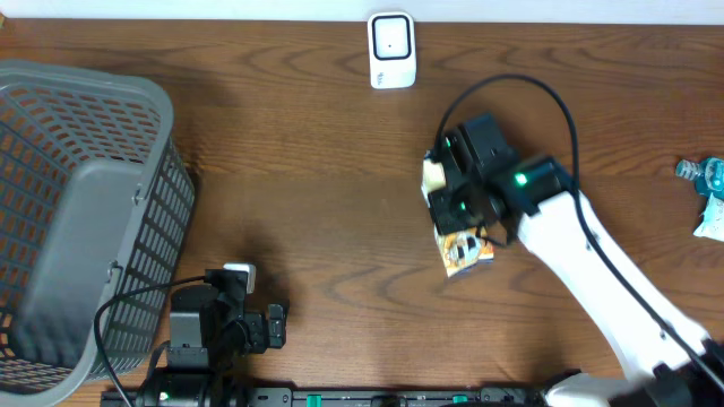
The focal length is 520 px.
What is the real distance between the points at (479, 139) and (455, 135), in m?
0.035
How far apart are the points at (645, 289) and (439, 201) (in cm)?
29.5
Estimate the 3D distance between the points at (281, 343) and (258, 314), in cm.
6.2
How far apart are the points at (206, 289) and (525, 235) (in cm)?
39.0
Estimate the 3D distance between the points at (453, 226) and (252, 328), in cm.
31.5
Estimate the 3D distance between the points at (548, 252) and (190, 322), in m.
0.404
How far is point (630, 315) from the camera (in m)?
0.434
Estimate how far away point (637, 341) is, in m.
0.424
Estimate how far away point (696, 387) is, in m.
0.449
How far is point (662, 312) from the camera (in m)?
0.431
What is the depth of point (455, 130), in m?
0.603
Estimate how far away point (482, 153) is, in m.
0.579
